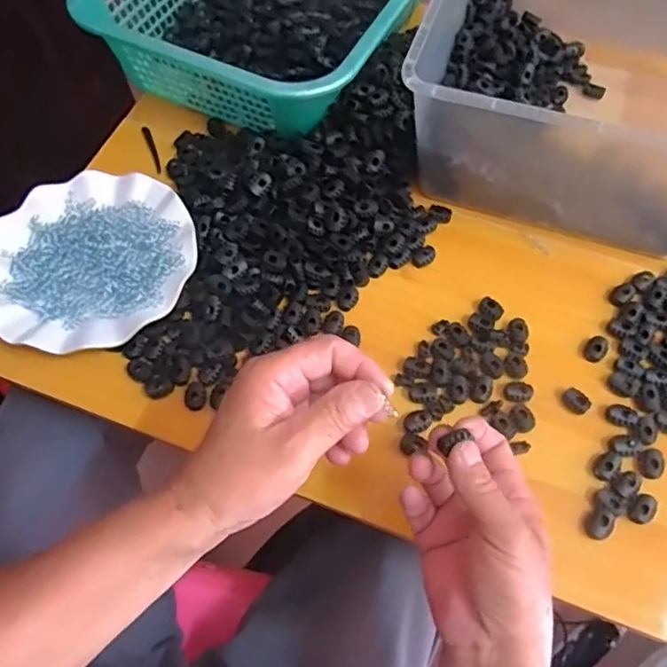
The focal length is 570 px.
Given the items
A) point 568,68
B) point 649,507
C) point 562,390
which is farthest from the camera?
point 568,68

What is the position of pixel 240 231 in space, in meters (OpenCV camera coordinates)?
(-0.081, -0.089, 0.496)

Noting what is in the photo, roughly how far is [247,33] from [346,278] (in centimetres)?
32.3

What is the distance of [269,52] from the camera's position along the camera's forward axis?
59.7cm

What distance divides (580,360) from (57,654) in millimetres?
418

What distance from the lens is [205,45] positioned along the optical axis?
24.39 inches

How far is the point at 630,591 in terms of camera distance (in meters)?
0.381

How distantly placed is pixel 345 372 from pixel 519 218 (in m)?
0.304

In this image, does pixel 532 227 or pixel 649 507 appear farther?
pixel 532 227

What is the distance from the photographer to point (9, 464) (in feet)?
1.654

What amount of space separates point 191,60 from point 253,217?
16.5cm

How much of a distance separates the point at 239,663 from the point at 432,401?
264mm

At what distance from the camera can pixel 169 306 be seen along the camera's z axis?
479 millimetres

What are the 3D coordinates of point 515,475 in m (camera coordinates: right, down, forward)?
(0.114, 0.089, 0.353)

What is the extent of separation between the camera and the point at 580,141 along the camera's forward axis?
1.822 feet

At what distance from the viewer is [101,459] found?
539 mm

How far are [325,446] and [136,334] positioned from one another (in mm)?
236

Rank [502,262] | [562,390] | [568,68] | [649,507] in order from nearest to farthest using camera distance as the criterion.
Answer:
1. [649,507]
2. [562,390]
3. [502,262]
4. [568,68]

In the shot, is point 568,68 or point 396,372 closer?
point 396,372

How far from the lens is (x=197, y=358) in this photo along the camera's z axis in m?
0.471

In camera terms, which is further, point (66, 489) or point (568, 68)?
point (568, 68)

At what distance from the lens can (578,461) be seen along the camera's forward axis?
433 mm

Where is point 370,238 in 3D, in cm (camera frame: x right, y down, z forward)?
(3.3, -8.5, 50.6)
